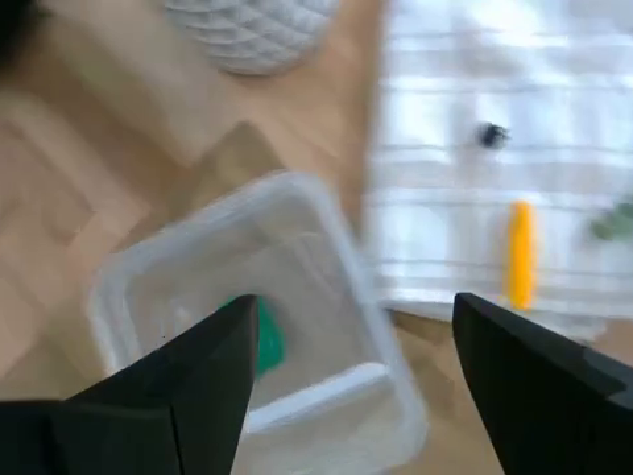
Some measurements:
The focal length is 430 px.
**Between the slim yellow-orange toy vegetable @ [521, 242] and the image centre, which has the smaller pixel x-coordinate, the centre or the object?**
the centre

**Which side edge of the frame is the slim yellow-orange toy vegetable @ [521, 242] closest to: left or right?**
right

